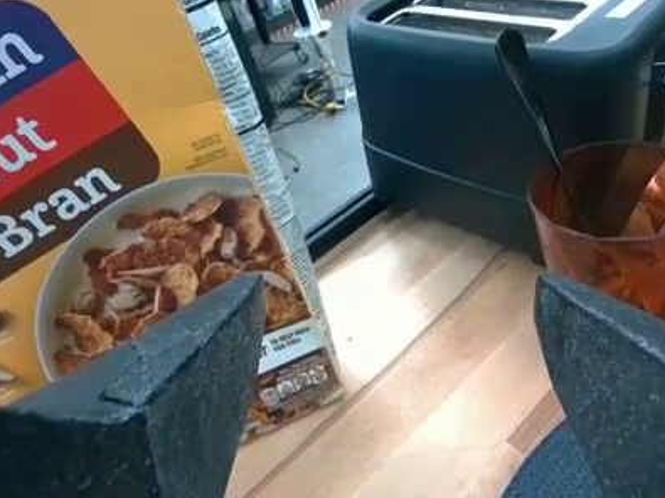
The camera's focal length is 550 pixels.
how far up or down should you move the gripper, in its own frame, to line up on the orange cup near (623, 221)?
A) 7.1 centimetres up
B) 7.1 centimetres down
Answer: B) 7.1 centimetres down
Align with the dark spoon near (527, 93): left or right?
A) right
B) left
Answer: A) right
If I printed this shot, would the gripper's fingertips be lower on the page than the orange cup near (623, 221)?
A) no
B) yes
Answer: B) yes
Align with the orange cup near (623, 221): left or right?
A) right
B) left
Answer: A) right
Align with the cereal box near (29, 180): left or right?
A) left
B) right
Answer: A) left
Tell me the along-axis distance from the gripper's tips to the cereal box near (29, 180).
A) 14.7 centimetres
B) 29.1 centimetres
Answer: A) 14.7 centimetres
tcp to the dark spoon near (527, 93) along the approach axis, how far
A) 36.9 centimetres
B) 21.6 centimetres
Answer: B) 21.6 centimetres
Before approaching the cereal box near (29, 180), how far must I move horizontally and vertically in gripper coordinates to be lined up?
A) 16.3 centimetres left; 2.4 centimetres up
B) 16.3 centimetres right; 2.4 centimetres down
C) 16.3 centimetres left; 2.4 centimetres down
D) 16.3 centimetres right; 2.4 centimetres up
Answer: C) 16.3 centimetres left; 2.4 centimetres down
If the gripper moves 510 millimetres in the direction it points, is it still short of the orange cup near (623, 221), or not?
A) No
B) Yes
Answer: A) No
